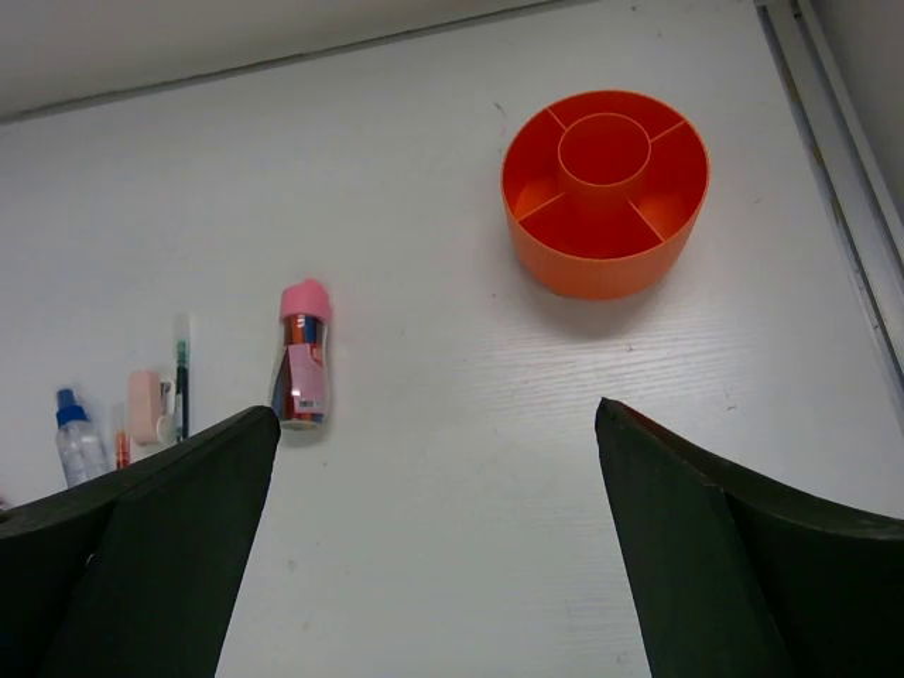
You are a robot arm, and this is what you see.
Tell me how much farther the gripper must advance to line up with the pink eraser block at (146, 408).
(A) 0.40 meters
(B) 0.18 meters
B
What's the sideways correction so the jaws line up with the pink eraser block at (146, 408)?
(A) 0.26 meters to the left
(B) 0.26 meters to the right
A
